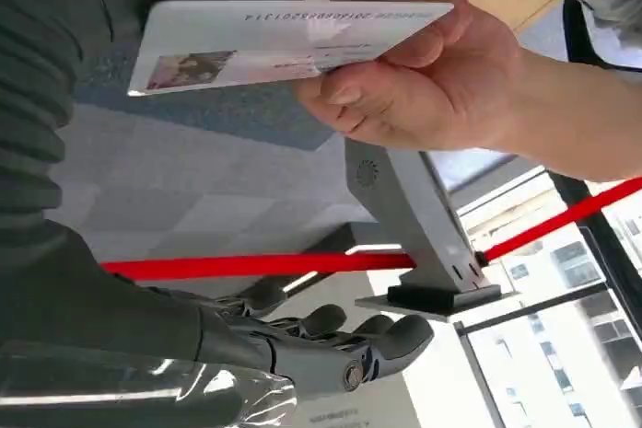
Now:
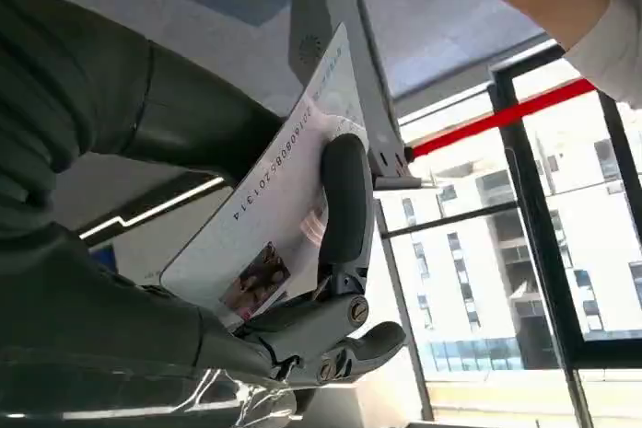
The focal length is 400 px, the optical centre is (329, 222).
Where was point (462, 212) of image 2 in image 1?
[545, 299]
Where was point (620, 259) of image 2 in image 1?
out of view
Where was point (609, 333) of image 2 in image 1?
out of view
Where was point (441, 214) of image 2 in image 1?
[521, 305]
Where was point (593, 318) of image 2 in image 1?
out of view
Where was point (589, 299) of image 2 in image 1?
out of view
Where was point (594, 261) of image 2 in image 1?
out of view
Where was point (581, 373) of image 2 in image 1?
out of view
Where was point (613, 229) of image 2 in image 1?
out of view
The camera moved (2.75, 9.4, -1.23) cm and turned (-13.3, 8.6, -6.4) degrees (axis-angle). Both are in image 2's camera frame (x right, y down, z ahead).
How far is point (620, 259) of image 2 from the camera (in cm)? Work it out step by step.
In image 1: out of view, so can't triangulate
Estimated depth ≈ 270.0 cm
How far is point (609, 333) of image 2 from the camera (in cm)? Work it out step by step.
In image 1: out of view, so can't triangulate
Estimated depth ≈ 272.9 cm
